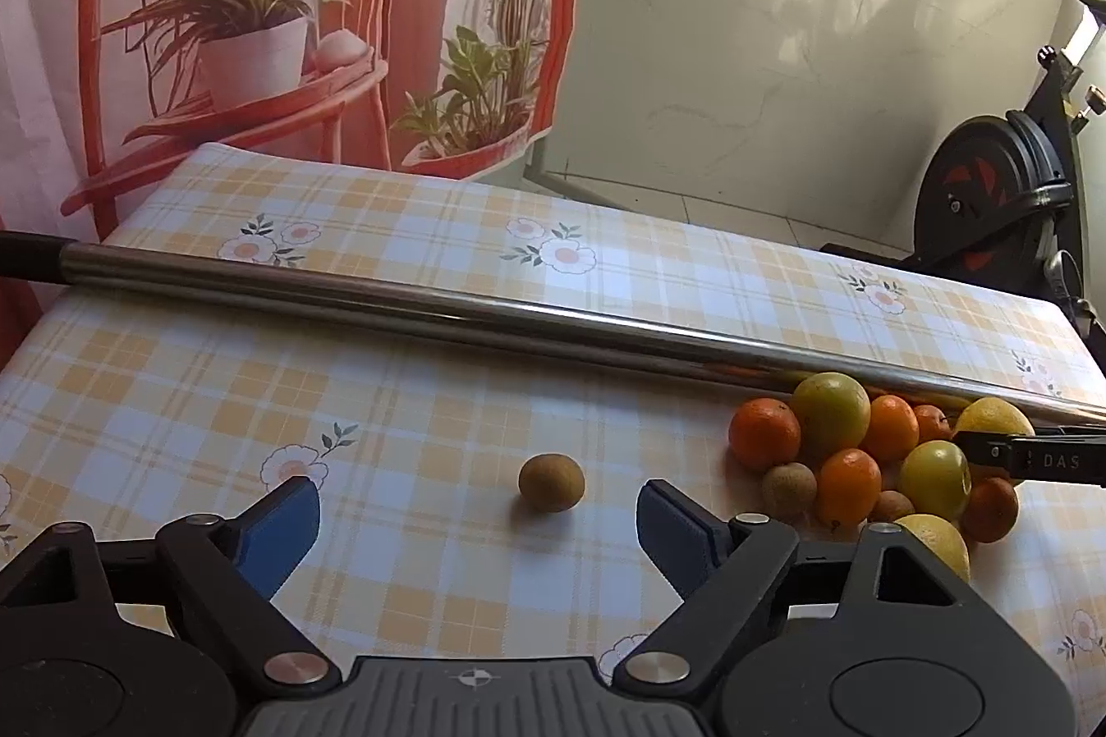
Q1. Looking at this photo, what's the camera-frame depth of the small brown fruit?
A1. approx. 259 mm

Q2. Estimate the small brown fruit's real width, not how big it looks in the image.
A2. approx. 30 mm

